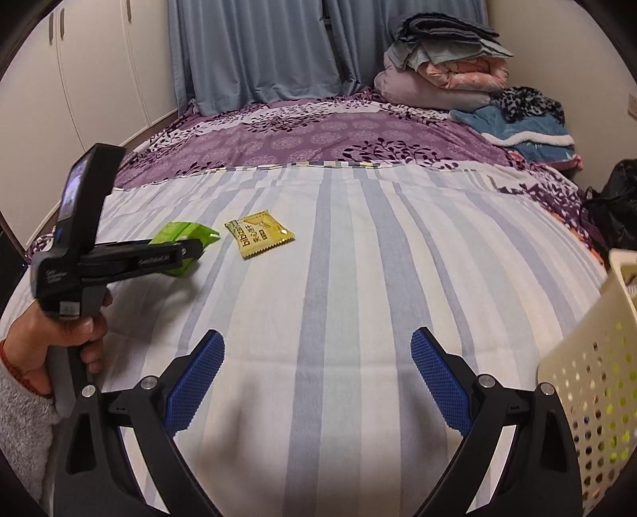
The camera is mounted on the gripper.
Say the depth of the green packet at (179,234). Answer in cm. about 22.4 cm
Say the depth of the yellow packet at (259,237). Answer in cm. about 24.1 cm
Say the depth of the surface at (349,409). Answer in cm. about 12.6 cm
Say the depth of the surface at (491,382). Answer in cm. about 6.2 cm
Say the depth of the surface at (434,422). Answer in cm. about 11.1 cm
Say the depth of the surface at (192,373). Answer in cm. about 7.8 cm
